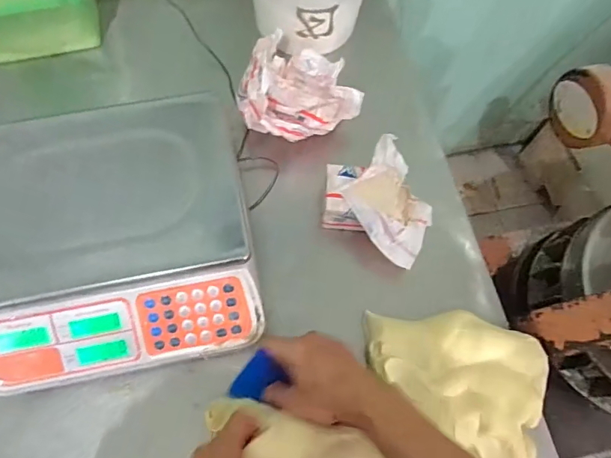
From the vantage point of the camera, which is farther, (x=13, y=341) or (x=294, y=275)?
(x=294, y=275)

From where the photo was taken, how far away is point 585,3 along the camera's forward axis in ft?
3.451

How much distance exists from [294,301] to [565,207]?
3.842 feet

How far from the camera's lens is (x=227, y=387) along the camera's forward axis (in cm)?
54.2

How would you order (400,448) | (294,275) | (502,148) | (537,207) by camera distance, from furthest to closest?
(502,148) → (537,207) → (294,275) → (400,448)

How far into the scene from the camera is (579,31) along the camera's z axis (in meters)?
1.101

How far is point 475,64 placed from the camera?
4.074 feet

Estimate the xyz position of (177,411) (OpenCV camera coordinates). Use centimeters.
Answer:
(-15.5, 22.1, 53.4)

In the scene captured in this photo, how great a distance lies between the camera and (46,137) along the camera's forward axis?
529 millimetres

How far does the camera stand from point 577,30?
110.0 cm

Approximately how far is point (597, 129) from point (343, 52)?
1.309 feet

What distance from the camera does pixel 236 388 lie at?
537 mm

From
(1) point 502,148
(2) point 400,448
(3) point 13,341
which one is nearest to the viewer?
(2) point 400,448

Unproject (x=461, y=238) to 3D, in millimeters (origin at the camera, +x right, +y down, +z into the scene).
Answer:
(217, 13, 633)

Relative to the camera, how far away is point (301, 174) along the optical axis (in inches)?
25.84

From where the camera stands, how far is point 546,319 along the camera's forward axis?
0.554m

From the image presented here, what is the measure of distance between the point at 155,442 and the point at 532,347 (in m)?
0.459

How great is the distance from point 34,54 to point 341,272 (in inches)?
23.74

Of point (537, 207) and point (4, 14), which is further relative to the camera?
point (537, 207)

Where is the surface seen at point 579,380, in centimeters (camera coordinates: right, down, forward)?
(38.9, 21.6, 65.6)

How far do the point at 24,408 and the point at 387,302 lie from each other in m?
0.469

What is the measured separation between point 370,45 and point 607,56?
738 millimetres

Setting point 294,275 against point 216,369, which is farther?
point 294,275
